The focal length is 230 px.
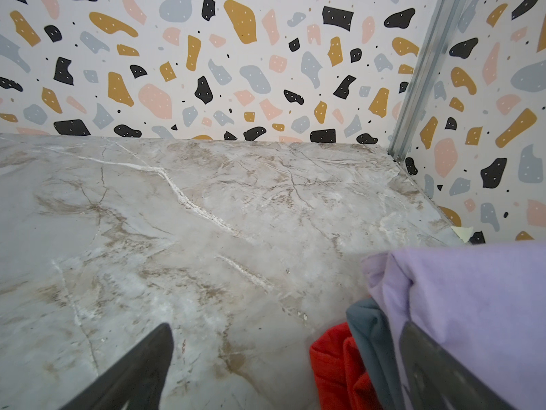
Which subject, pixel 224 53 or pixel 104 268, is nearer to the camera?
pixel 104 268

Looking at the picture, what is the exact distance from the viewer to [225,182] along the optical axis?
1.146 feet

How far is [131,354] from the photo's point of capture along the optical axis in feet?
0.258

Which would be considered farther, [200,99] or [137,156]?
[200,99]

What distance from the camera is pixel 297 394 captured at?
0.158m

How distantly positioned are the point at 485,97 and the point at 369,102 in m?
0.185

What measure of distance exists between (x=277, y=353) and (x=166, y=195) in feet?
0.780

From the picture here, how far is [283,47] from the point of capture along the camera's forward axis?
0.398 metres

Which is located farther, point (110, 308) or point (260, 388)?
point (110, 308)

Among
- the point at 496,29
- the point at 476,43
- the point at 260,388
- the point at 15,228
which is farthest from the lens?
the point at 476,43

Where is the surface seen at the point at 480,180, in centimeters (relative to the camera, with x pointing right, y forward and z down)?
(30.7, 32.0, -3.3)

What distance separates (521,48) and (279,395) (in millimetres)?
448

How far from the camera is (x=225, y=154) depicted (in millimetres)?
416

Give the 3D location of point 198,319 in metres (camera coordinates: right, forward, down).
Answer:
(-0.061, 0.196, 0.089)

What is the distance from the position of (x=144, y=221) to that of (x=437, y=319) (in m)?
0.292

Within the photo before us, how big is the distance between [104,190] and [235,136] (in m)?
0.247

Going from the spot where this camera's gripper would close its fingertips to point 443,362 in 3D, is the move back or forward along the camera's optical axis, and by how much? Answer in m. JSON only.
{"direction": "back", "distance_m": 0.027}

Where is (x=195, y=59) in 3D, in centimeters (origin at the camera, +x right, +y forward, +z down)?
(-13.4, 40.7, -23.6)

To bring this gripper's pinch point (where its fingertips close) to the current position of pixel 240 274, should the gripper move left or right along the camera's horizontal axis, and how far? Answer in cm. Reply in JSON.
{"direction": "left", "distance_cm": 3.7}

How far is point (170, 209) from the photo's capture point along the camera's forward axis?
0.982 ft

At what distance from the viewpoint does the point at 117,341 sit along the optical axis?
18.3 centimetres

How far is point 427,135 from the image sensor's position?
0.425 metres

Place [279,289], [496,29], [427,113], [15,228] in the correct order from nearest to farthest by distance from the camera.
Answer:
1. [279,289]
2. [15,228]
3. [496,29]
4. [427,113]

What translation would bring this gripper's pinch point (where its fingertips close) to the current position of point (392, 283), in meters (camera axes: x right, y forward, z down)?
(0.063, 0.031, -0.009)

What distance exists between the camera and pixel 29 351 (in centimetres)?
17.8

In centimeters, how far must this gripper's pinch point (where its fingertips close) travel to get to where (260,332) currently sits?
10.6

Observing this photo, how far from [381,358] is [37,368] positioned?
0.230 metres
